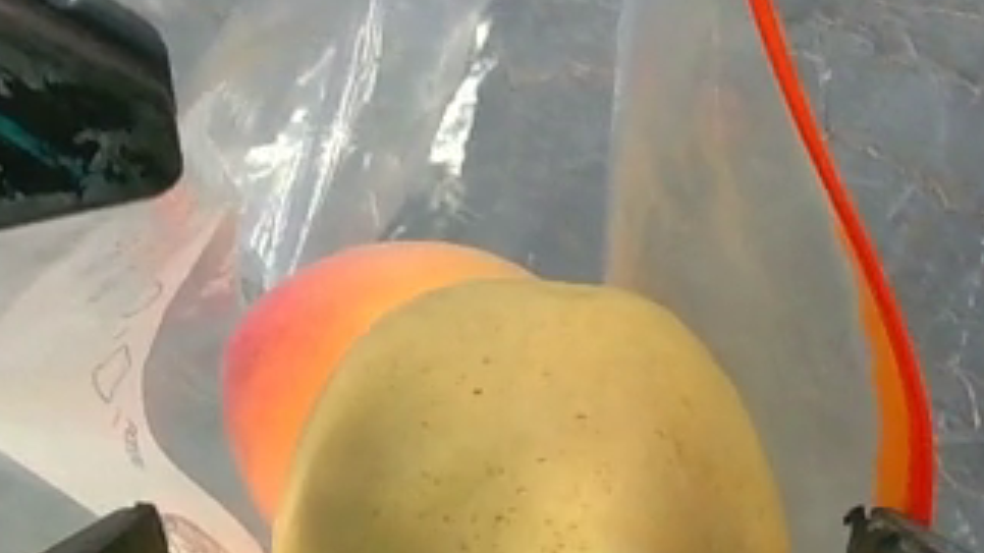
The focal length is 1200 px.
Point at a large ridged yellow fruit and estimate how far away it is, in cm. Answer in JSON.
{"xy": [533, 530], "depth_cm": 13.6}
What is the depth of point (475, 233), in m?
0.329
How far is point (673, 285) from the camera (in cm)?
30.7
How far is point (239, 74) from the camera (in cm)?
36.7
